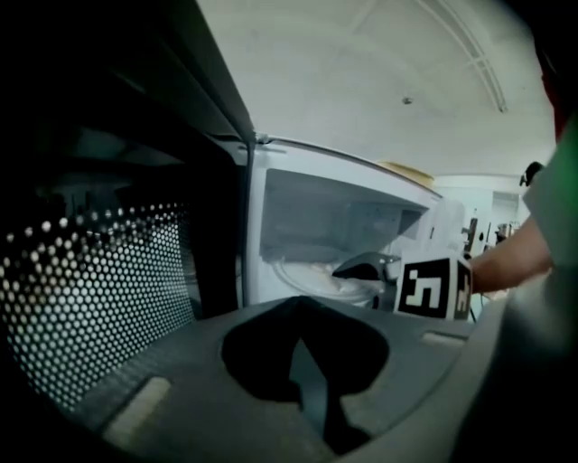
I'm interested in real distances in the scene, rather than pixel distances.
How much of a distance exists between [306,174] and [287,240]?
31.5 cm

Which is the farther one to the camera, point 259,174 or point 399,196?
point 399,196

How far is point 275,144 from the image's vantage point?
122mm

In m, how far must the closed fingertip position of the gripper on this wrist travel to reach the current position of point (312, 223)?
0.34

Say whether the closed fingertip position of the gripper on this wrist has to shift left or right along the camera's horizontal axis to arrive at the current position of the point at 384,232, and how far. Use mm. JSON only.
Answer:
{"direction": "right", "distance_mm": 213}

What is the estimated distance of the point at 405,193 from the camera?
0.569 ft

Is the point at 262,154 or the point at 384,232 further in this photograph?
the point at 384,232

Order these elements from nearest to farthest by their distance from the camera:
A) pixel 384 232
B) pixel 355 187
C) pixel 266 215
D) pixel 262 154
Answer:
1. pixel 262 154
2. pixel 355 187
3. pixel 384 232
4. pixel 266 215

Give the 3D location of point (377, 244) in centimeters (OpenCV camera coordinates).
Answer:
(21.2, 3.5, 31.8)

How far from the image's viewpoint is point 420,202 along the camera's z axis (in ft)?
0.61

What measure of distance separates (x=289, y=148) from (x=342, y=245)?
389 mm

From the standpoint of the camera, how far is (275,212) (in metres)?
0.41

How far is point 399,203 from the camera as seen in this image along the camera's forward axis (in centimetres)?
22.1

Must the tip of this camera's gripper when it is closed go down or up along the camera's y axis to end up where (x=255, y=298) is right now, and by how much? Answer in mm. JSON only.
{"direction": "down", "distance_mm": 29}

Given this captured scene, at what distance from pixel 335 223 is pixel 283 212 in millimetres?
177

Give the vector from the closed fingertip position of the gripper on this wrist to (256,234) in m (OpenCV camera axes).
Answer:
(-0.046, -0.050, 0.027)

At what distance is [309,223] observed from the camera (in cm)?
43.1

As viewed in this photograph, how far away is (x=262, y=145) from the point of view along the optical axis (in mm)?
119

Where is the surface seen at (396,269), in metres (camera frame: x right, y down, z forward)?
(0.128, 0.048, 0.143)

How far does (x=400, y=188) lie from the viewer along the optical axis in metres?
0.17

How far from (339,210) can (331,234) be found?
0.09 meters

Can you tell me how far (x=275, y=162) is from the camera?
12.7 cm

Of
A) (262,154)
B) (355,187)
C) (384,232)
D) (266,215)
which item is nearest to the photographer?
(262,154)

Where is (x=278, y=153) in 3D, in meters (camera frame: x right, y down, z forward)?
(-0.016, -0.078, 0.125)

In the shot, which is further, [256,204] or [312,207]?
[312,207]

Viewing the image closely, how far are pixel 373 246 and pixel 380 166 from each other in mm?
235

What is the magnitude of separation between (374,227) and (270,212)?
29.6cm
